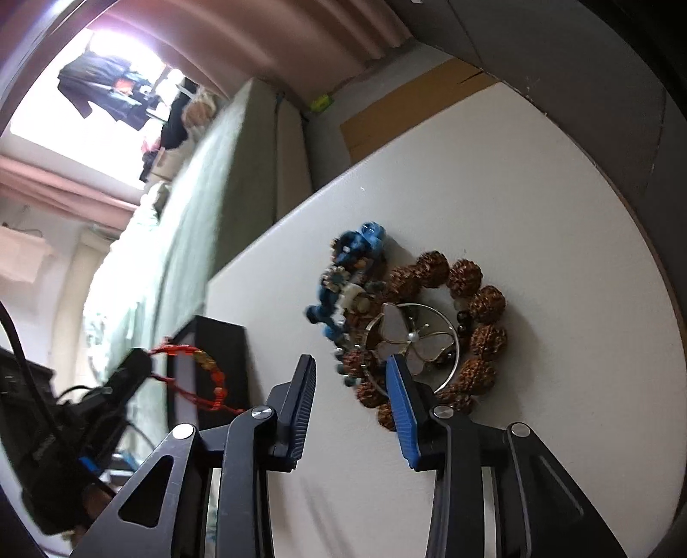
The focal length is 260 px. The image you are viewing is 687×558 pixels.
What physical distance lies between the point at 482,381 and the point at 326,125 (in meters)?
1.343

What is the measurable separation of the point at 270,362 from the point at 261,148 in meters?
0.717

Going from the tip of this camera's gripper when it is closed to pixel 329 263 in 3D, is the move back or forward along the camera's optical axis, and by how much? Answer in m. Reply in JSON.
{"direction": "forward", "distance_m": 0.069}

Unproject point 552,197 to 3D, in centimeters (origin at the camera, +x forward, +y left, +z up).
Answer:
(10.2, -10.9, 5.2)

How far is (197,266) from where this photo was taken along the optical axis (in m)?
0.418

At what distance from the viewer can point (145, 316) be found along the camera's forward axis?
73.0cm

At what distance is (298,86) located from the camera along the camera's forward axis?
106.1 cm

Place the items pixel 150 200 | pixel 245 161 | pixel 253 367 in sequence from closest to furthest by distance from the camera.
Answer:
1. pixel 253 367
2. pixel 245 161
3. pixel 150 200

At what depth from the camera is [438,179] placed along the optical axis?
0.504ft

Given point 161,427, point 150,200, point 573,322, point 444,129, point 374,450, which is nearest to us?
point 573,322

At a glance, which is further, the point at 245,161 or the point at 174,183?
the point at 174,183

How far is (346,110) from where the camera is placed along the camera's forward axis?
1.047 meters

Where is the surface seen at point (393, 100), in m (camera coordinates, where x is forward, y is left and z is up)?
(0.859, -0.188, 0.801)

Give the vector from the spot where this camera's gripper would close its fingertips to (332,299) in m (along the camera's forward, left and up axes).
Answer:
(0.013, 0.009, 0.035)

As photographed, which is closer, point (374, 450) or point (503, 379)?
point (503, 379)

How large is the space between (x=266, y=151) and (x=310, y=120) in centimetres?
76.9

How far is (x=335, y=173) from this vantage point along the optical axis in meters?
0.942

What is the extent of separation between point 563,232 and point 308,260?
0.182m

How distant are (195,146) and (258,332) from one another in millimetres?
1529

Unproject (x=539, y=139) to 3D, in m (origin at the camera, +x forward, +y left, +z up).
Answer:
(0.108, -0.117, 0.095)

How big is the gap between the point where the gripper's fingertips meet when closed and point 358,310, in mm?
30

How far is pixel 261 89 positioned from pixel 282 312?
4.045 feet

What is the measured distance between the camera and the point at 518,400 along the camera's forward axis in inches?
3.78

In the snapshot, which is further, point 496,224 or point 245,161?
point 245,161

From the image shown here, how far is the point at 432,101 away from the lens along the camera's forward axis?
28.69 inches

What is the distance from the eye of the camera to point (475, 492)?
0.043 m

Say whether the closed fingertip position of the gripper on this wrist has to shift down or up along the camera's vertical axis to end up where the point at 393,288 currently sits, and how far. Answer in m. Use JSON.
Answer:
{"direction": "up", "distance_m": 0.040}
